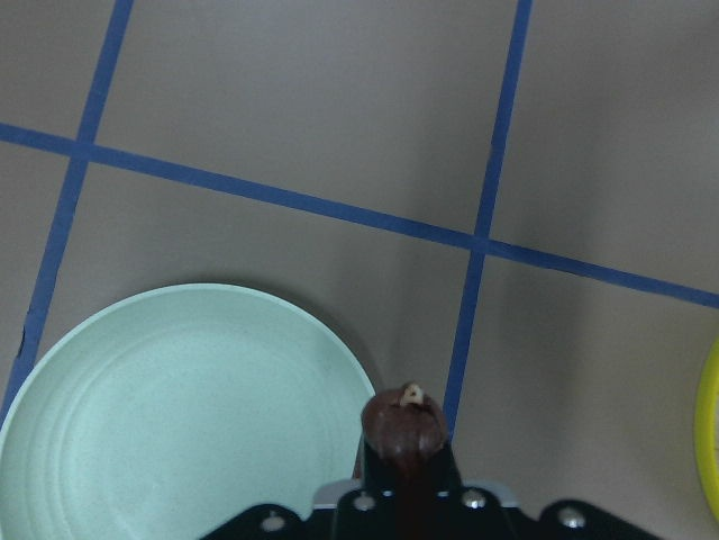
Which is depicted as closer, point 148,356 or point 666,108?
point 148,356

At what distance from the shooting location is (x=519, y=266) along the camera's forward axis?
0.33 m

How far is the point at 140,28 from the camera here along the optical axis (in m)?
0.30

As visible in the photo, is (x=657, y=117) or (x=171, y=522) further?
(x=657, y=117)

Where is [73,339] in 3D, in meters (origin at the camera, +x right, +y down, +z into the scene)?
(-0.148, 0.036, 0.263)

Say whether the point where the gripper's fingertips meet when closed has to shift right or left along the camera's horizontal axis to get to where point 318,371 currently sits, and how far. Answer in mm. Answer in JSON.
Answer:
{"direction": "left", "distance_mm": 38}

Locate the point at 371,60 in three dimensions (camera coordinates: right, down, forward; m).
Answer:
(0.004, -0.131, 0.325)

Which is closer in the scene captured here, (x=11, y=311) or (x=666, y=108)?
(x=11, y=311)

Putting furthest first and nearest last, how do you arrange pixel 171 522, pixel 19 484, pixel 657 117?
pixel 657 117, pixel 171 522, pixel 19 484

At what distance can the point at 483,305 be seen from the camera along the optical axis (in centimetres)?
32.6

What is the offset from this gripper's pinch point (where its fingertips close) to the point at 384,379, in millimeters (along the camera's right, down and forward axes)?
(0, 8, 153)

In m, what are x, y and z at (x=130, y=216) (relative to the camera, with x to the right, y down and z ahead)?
(-0.133, -0.030, 0.296)

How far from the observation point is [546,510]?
0.11m

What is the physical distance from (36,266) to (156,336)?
77mm

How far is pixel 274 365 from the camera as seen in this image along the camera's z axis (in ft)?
0.99

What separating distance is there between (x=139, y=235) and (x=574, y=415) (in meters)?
0.29

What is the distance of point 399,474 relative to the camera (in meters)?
0.14

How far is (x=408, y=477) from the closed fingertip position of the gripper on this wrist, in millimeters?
23

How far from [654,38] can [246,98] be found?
282 millimetres

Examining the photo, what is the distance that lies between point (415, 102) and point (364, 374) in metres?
0.17

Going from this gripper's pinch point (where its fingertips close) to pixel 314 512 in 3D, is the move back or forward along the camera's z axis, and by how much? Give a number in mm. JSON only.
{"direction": "back", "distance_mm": 41}

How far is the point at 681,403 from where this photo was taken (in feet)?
1.13

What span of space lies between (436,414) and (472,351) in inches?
7.00

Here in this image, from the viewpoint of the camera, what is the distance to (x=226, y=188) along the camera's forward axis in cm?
30.5

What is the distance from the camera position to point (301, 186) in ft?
1.03

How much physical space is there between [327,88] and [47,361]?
0.22m

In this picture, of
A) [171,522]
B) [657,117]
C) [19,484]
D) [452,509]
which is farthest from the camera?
[657,117]
